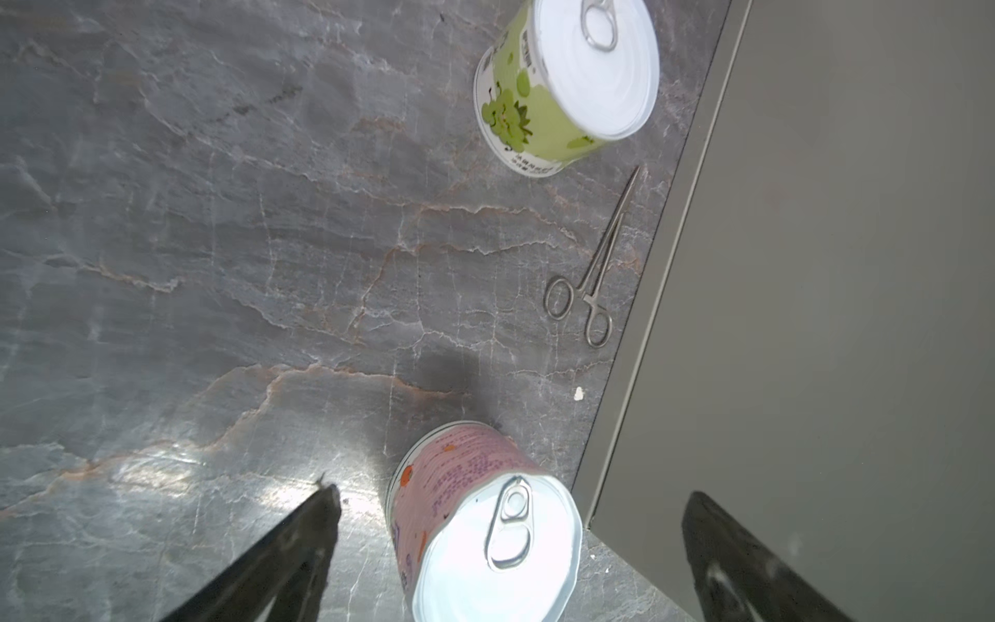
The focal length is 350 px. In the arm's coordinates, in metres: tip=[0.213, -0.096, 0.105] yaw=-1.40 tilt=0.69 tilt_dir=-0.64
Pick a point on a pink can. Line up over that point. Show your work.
Pink can: at (485, 527)
Where the gripper would land: (406, 411)
Gap right in the image ≈ 0.013 m
Gap up in the image ≈ -0.029 m
Image right, in the arm's axes = (cos(yaw), sin(yaw)) = (cos(-1.40), sin(-1.40)) = (0.170, -0.985)
Image up, in the arm's axes = (-sin(yaw), cos(yaw)) = (0.985, 0.170)
Move = gap right × image right + gap up × image up = 0.013 × (0.170, -0.985) + (-0.029) × (0.985, 0.170) = (-0.026, -0.018) m
Goal = tip + move = (0.213, -0.096) + (-0.026, -0.018) = (0.187, -0.114) m
Distance to move = √((-0.026)² + (-0.018)²) = 0.032 m
Lined up before the move (within 0.02 m)? 0.032 ≥ 0.02, so no
